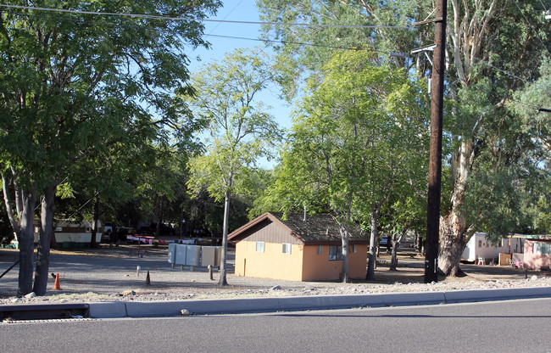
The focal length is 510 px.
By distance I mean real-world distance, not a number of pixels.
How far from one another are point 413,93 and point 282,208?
9359mm

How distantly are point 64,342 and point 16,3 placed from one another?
36.4 ft

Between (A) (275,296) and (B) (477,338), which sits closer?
(B) (477,338)

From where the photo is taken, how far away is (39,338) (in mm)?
6711

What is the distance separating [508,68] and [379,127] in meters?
9.09

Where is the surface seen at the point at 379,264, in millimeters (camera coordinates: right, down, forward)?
(9219, 7789, 45719)

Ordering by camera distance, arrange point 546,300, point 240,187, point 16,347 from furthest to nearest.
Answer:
1. point 240,187
2. point 546,300
3. point 16,347

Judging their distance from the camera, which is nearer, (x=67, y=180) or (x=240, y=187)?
(x=67, y=180)

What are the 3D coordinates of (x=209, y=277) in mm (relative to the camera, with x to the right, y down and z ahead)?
(-3791, 5846, 29719)

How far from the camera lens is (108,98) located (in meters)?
13.2

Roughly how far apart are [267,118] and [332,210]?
9.34 m

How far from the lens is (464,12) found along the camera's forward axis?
103ft

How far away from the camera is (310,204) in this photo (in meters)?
28.1

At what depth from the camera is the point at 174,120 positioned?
16438 mm

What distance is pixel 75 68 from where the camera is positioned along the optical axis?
14.2m

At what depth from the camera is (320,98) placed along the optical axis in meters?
27.3

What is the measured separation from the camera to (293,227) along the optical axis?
31.4 m

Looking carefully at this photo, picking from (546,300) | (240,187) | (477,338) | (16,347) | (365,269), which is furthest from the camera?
(365,269)

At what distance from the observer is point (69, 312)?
8250mm

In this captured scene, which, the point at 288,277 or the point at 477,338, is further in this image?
the point at 288,277

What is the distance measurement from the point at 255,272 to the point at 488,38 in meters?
20.4

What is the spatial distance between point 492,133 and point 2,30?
2615cm

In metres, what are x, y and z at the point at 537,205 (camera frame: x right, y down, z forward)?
(15.57, 1.74, 30.56)
